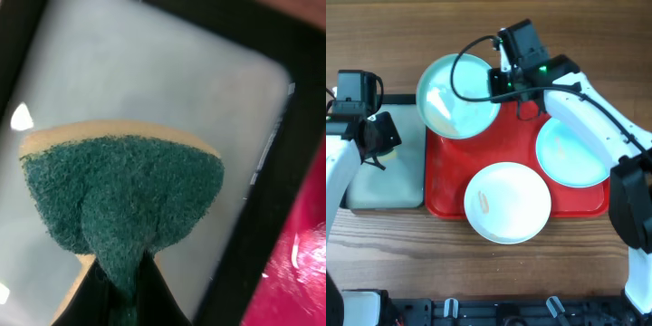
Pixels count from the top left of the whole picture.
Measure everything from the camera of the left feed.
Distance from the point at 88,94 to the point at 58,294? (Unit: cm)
Straight line: 13.8 cm.

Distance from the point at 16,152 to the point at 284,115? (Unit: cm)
Straight line: 17.9 cm.

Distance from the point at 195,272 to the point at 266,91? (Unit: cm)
Straight line: 13.2 cm.

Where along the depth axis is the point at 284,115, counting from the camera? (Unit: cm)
That's 20.7 cm.

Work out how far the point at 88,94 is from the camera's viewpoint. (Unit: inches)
Somewhere near 7.4 in.

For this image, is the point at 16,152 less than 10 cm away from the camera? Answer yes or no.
No

